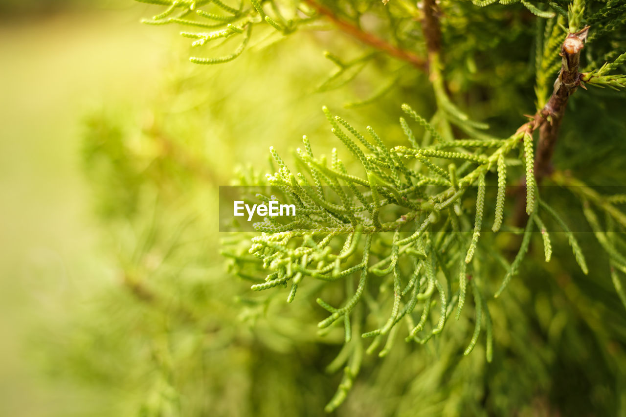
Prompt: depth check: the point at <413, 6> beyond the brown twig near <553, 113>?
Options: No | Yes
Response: Yes

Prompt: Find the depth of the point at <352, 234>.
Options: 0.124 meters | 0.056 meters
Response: 0.124 meters

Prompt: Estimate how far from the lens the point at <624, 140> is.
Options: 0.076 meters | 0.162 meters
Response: 0.162 meters

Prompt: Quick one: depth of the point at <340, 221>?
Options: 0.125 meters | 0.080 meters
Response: 0.125 meters

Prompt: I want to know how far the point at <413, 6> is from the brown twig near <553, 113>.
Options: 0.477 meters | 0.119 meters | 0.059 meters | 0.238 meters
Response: 0.059 meters

